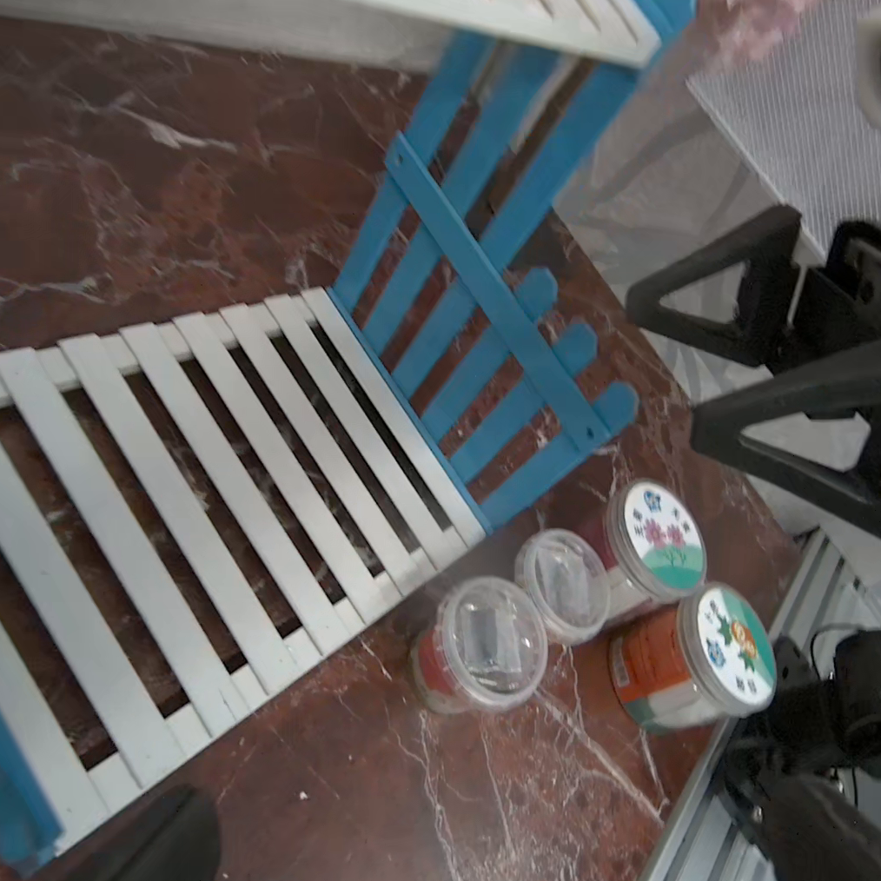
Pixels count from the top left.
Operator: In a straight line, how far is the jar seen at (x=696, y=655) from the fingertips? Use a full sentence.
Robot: Right now, the jar seen at (x=696, y=655) is 327 mm from the gripper tips.
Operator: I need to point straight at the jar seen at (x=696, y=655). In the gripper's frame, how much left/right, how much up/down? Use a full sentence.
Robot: The in-plane displacement from the gripper axis to the jar seen at (x=696, y=655) amounts to 135 mm to the right and 183 mm down.
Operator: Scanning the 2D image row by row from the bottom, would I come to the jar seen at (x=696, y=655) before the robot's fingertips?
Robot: No.
